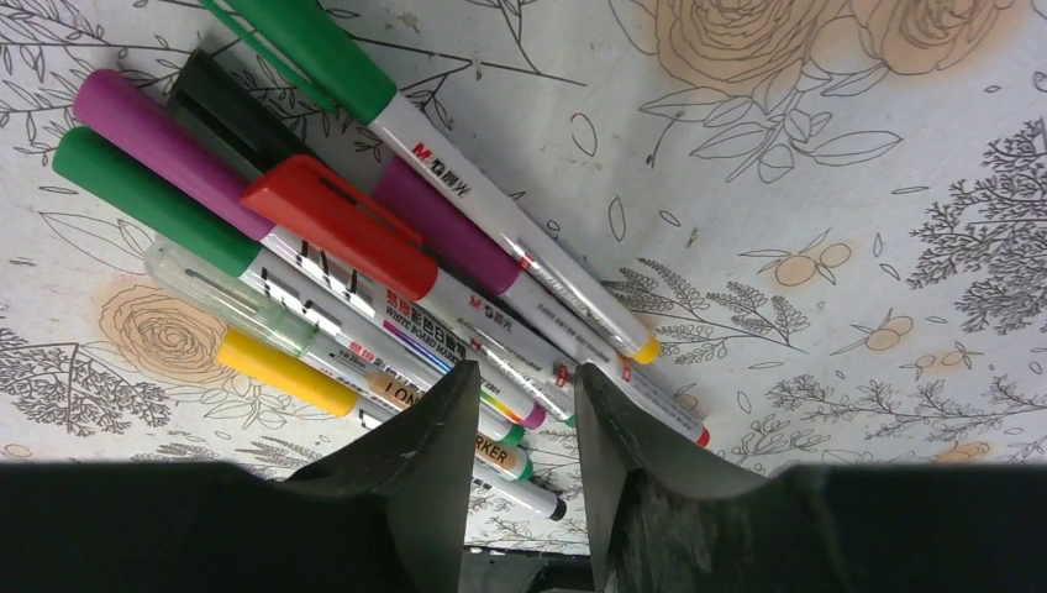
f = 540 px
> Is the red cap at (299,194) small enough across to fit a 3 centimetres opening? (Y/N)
Y
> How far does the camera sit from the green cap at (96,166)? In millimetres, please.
roughly 110 millimetres
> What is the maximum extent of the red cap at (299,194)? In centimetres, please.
roughly 4.0 centimetres
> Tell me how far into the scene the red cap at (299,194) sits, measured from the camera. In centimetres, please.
roughly 10.6 centimetres
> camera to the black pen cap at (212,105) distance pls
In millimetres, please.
roughly 105 millimetres
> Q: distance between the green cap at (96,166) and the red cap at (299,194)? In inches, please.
roughly 1.8 inches
